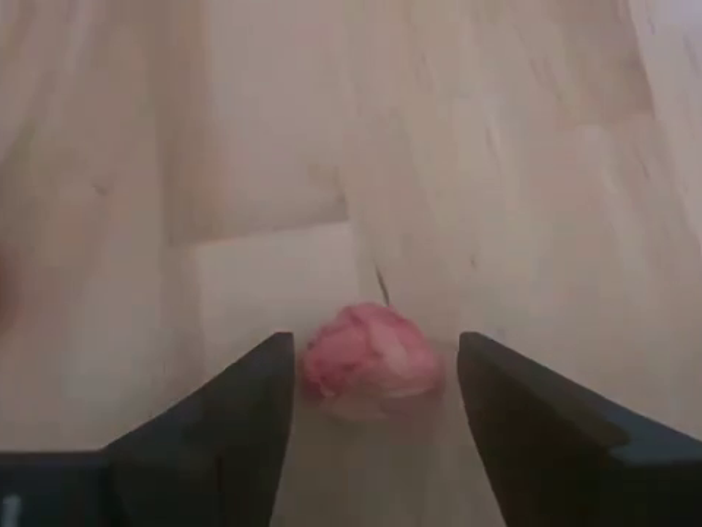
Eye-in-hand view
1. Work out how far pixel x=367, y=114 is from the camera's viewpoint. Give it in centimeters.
13.0
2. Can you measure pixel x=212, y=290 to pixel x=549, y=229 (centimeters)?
8.8
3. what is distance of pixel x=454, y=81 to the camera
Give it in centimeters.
13.4
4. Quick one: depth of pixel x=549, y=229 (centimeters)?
12.6
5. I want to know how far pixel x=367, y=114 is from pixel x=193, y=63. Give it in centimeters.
5.0
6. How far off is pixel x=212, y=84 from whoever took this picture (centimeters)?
12.9
